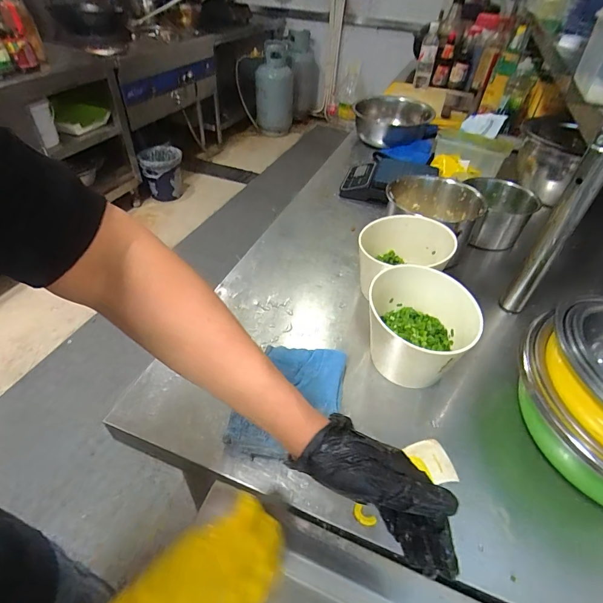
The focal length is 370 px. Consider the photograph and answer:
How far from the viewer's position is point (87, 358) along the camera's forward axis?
56.32 inches

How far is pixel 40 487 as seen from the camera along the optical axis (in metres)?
1.119

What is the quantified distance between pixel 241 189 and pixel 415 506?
2.509 m

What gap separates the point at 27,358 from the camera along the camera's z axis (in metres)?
1.449

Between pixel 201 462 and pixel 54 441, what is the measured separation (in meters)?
1.111

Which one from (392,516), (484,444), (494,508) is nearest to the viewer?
(392,516)

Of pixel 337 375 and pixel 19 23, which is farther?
pixel 19 23

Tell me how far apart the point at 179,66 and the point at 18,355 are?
66.67 inches

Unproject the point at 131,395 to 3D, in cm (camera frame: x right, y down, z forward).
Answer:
(-21.8, 12.1, 47.2)

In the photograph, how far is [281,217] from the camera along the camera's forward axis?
0.819m

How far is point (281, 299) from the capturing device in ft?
2.006

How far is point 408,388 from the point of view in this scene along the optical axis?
1.624ft

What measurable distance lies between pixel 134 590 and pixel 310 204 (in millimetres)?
751

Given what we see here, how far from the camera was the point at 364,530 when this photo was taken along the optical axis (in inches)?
14.70

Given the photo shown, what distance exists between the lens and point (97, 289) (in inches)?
10.28

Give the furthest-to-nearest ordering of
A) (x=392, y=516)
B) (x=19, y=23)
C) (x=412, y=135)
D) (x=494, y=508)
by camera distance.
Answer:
(x=19, y=23)
(x=412, y=135)
(x=494, y=508)
(x=392, y=516)

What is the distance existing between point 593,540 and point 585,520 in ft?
0.059

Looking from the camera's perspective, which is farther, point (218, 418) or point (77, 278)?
point (218, 418)

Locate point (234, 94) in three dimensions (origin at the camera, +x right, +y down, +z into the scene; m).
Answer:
(-0.468, -1.450, 2.580)

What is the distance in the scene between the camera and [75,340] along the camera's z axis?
1.472 m

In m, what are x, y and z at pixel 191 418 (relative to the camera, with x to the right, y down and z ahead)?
(-0.137, 0.146, 0.460)

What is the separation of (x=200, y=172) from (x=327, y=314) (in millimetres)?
2317

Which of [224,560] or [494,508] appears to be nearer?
[224,560]
